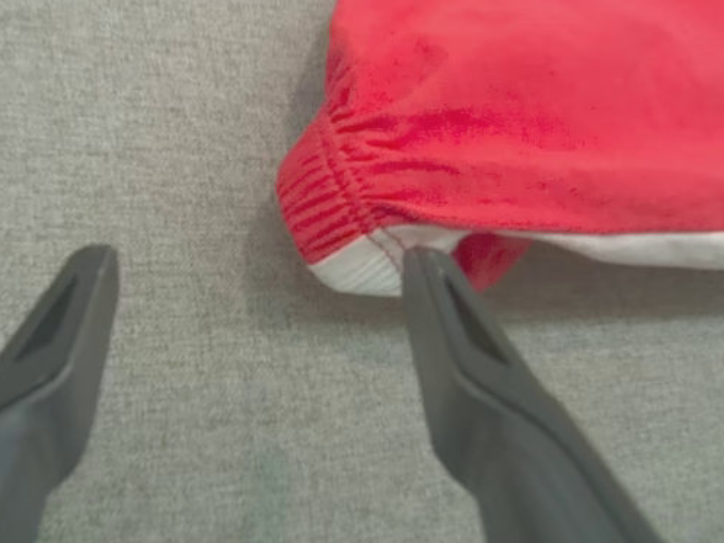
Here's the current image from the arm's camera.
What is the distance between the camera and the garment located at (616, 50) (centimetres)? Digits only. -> 18.9
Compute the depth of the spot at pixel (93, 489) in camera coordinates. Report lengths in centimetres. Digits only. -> 12.6
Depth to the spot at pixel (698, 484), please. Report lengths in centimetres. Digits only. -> 20.8
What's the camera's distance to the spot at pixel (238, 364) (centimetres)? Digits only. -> 14.8
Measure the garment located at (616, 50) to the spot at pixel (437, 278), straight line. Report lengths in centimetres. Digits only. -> 11.8
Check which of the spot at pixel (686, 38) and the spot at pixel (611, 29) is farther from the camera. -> spot at pixel (686, 38)
